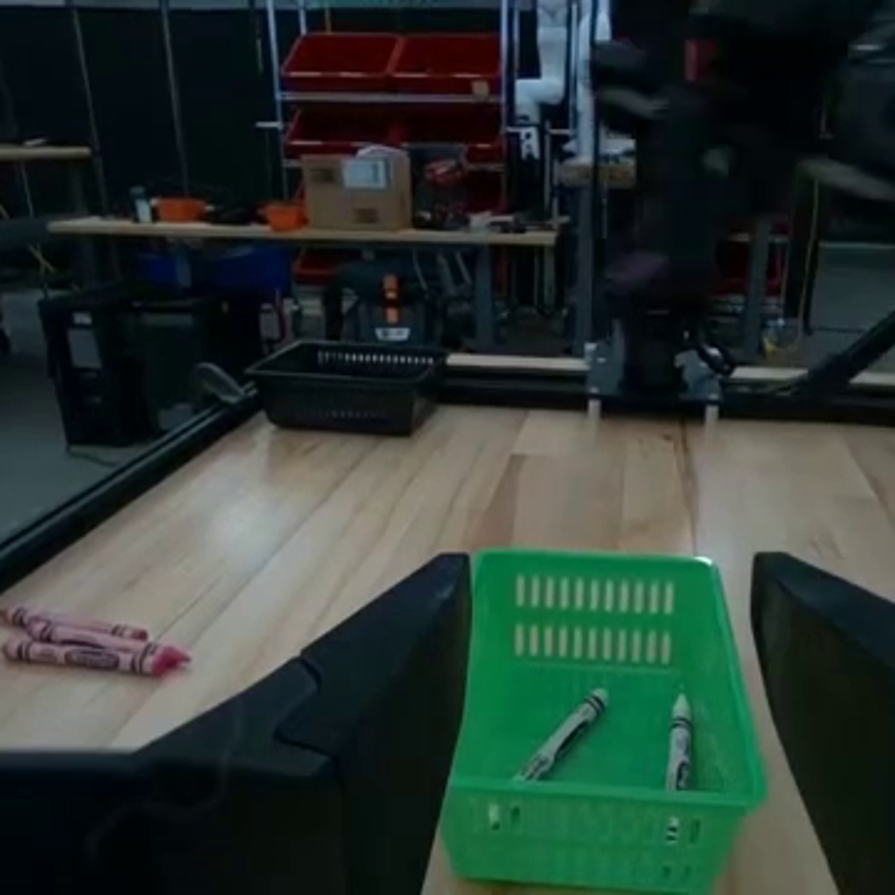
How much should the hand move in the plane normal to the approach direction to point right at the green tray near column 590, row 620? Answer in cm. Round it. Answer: 1 cm right, then 15 cm down.
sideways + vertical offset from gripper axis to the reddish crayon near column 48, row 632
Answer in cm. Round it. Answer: 26 cm left, then 16 cm down.
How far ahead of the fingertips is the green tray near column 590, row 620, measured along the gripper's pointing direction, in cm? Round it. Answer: 23 cm.
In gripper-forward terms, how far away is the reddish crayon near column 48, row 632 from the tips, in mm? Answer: 245 mm.
